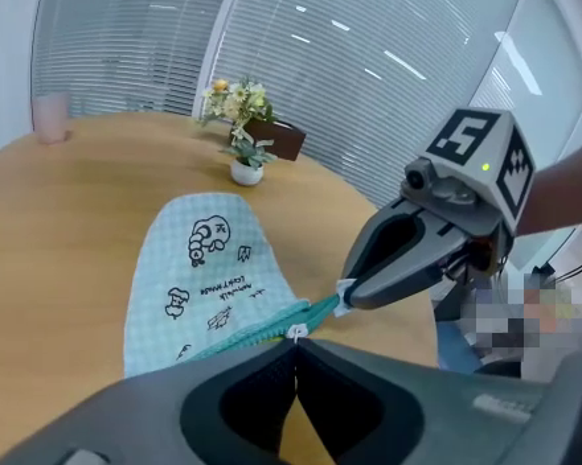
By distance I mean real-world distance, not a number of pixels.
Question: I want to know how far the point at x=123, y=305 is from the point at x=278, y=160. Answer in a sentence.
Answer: In the real scene, the point at x=123, y=305 and the point at x=278, y=160 are separated by 22.1 in, point to point.

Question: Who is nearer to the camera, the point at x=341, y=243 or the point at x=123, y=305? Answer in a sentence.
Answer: Depth-wise, of the point at x=341, y=243 and the point at x=123, y=305, the nearer is the point at x=123, y=305.

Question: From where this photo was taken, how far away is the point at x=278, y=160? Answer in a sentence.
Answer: The depth of the point at x=278, y=160 is 24.1 in.

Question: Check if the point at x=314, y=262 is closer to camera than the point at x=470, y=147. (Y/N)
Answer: N.

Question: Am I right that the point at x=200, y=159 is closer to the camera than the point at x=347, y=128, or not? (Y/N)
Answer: Y.

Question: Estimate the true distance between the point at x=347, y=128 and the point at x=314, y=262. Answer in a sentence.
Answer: As the crow flies, the point at x=347, y=128 to the point at x=314, y=262 is 30.9 in.

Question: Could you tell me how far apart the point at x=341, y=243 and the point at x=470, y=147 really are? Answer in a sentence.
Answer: A straight line from the point at x=341, y=243 to the point at x=470, y=147 would be 10.5 in long.

